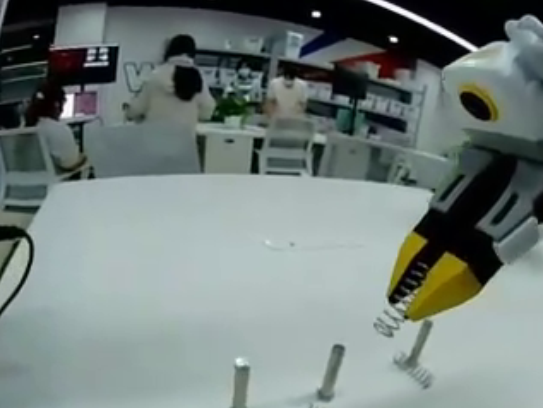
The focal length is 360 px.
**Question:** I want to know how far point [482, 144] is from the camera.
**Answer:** approximately 22.0 cm

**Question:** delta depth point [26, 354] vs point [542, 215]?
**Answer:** approximately 12.4 cm

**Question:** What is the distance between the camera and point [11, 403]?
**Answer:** approximately 22.5 cm

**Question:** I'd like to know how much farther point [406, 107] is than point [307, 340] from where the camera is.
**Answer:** approximately 602.3 cm

